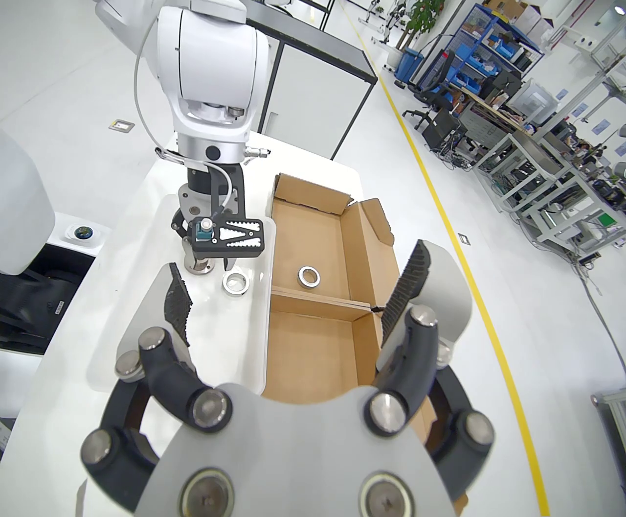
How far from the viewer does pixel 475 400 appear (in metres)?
1.30

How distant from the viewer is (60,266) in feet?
2.17

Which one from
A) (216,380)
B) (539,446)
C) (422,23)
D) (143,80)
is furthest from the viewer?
(422,23)

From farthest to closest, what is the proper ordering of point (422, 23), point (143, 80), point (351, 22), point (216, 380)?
point (351, 22)
point (422, 23)
point (143, 80)
point (216, 380)

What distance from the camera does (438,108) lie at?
12.434 feet

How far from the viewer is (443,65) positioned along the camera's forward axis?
13.189 feet

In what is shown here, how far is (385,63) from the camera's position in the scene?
16.870ft

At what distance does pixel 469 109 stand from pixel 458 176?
3.739ft

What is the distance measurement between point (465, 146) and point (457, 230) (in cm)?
263.3

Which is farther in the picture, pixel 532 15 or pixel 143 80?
pixel 532 15

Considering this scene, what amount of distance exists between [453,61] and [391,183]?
386.1 cm

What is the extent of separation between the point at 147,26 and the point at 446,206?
2.88m

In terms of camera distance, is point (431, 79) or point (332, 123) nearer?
point (332, 123)

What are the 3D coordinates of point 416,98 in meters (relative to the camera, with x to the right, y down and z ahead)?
(2.398, -3.116, 4.674)

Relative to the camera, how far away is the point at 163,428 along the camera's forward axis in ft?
1.00

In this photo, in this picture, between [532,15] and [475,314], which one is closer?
[475,314]

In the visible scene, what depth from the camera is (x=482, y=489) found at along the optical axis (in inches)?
40.76

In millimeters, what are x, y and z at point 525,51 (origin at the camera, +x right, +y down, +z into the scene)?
(4294, -3753, 3899)

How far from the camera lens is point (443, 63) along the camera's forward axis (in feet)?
13.30

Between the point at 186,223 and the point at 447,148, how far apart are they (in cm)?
402.6

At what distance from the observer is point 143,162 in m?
1.41

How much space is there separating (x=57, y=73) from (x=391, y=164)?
300.7 centimetres

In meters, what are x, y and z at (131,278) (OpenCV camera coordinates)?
(-0.259, 0.044, 0.359)
